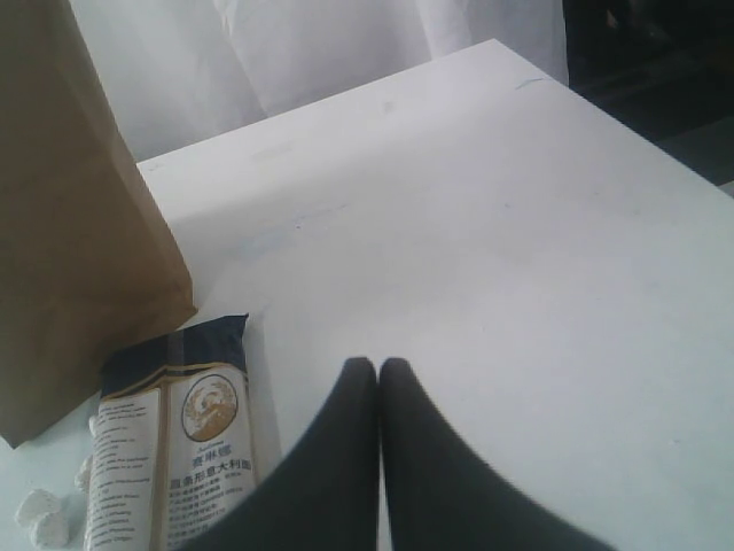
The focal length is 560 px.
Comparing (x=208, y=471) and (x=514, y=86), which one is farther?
(x=514, y=86)

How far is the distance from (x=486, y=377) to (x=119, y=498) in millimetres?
192

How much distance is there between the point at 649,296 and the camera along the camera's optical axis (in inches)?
12.85

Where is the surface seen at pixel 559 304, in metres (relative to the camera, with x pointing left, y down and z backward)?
(-0.115, 0.032, -0.339)

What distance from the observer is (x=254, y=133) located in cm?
66.0

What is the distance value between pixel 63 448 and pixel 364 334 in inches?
7.56

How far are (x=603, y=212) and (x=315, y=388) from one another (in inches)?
9.04

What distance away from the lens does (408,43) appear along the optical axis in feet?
2.37

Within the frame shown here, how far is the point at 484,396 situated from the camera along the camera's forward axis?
0.988ft

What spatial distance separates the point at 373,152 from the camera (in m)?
0.55

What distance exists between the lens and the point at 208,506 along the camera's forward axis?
10.39 inches

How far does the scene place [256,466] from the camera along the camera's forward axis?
29.9 cm

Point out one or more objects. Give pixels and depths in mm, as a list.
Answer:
- table (515,231): 402 mm

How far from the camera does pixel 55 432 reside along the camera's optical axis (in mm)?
357

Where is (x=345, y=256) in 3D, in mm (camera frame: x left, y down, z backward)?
(15, 4, -427)

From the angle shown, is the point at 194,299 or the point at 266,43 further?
the point at 266,43

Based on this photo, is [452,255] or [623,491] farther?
[452,255]

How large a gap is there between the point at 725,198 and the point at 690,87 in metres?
1.28
